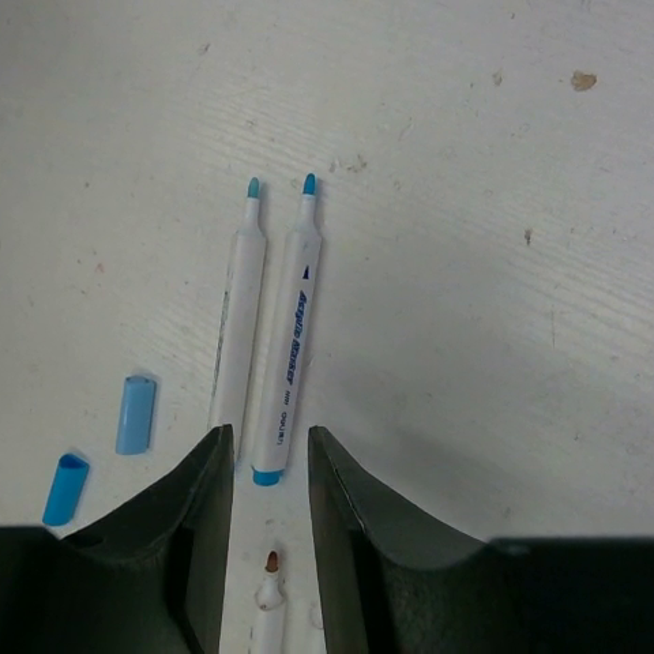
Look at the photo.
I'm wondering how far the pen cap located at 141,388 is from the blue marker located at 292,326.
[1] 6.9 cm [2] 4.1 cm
[1] 6.9 cm

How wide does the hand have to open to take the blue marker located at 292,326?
1.3 cm.

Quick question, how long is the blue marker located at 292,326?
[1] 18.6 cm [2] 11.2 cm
[2] 11.2 cm

